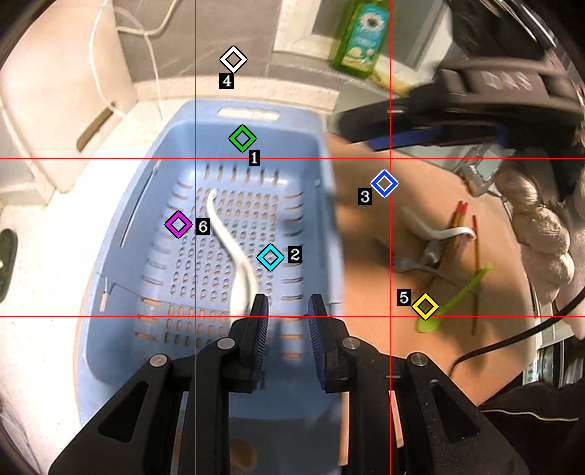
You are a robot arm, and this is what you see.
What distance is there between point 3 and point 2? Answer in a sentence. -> Measured in 3D, the distance from point 3 to point 2 is 199 mm.
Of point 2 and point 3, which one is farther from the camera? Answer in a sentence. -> Of the pair point 3 and point 2, the one farther out is point 3.
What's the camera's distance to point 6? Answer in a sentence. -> Looking through the camera, point 6 is about 225 mm away.
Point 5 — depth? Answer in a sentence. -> The distance between the lens and point 5 is 216 mm.
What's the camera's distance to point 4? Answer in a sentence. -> Point 4 sits 315 mm from the camera.
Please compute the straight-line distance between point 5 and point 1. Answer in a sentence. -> Point 5 and point 1 are 283 mm apart.
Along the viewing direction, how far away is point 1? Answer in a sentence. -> Point 1 sits 231 mm from the camera.
